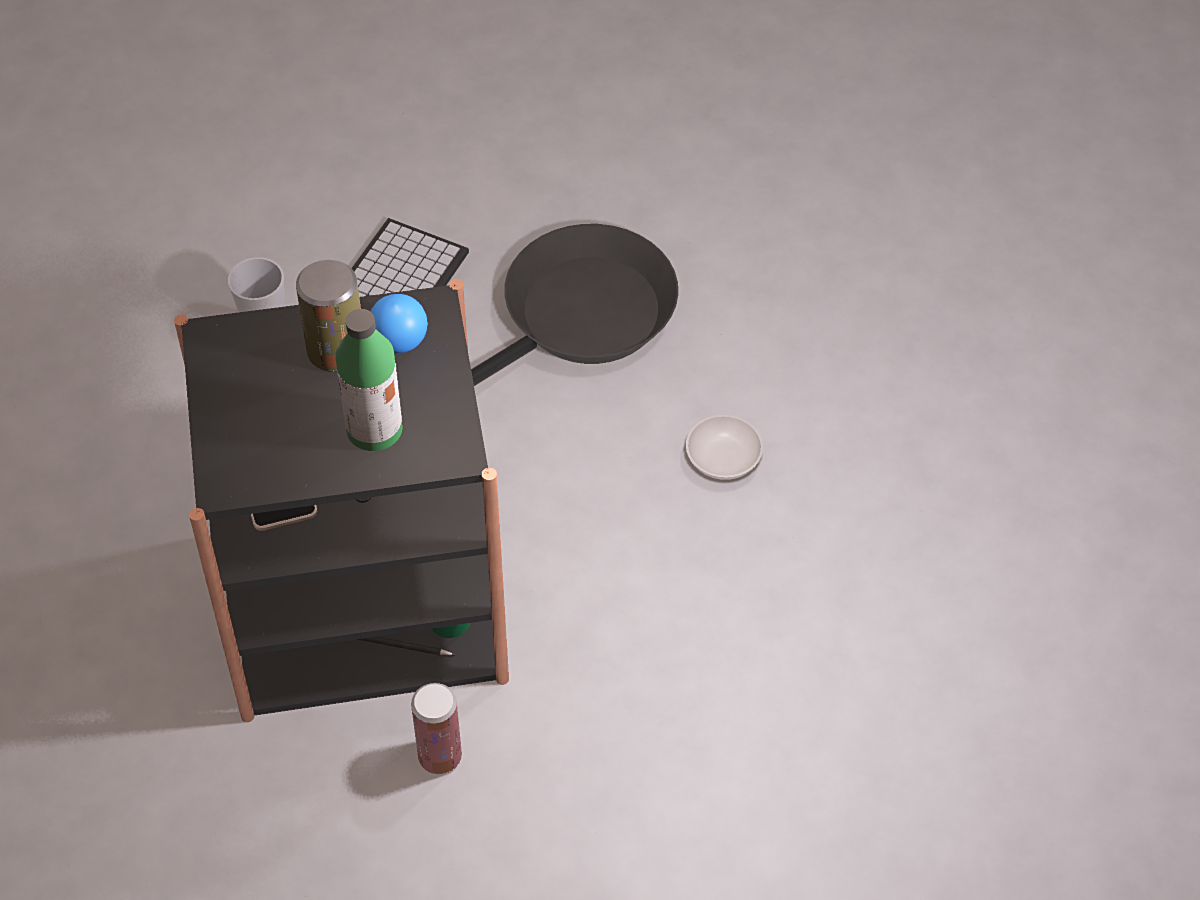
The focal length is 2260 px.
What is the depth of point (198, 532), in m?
2.418
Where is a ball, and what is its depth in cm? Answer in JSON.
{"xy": [400, 321], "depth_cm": 248.3}
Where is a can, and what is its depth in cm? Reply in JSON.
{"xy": [436, 728], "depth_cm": 261.8}
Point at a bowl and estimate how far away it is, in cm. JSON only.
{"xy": [724, 446], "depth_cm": 299.6}
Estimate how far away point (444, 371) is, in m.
2.517
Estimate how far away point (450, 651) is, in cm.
279.8
